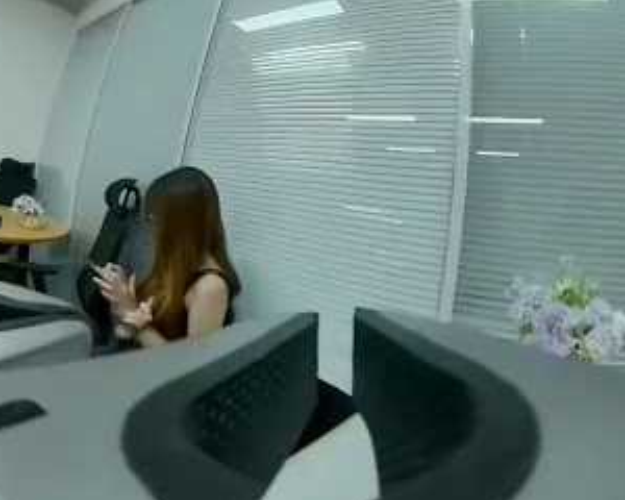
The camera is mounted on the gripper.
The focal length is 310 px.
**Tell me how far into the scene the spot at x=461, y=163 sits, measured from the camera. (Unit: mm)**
710 millimetres

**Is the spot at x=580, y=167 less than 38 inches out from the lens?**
Yes

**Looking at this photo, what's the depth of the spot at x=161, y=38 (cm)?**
128.2 centimetres

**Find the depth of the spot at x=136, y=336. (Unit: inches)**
33.1 inches

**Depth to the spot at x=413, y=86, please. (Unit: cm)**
74.7 centimetres

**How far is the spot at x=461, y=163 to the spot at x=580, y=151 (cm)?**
29.8 centimetres

